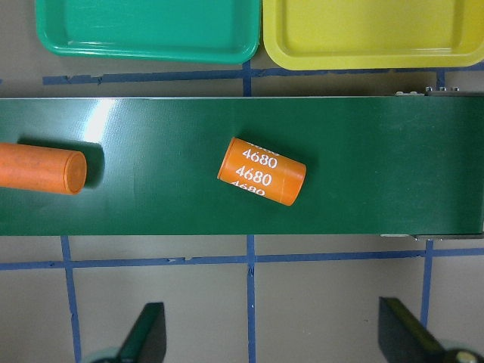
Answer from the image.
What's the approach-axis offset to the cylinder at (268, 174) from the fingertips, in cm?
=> 19.6 centimetres
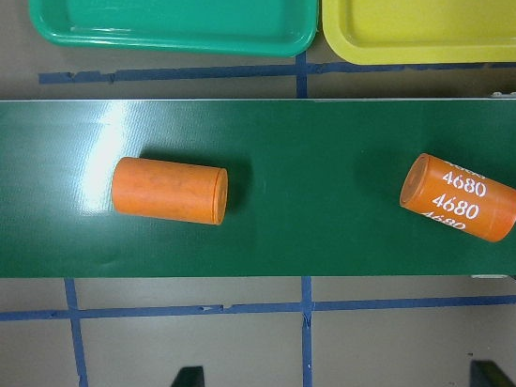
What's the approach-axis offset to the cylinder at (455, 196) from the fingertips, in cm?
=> 17.8 centimetres
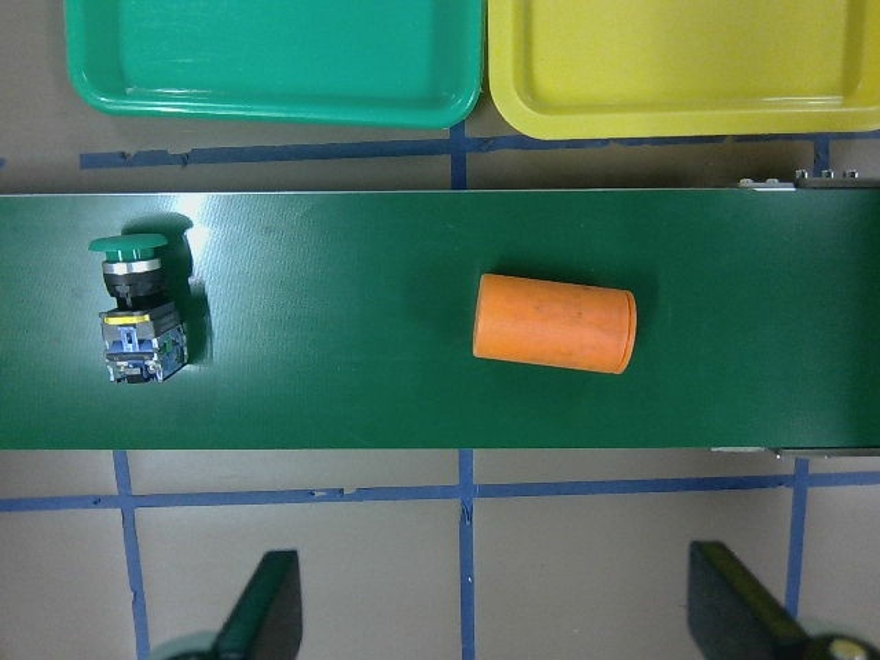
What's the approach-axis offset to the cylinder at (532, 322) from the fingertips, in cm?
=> 18.1 centimetres
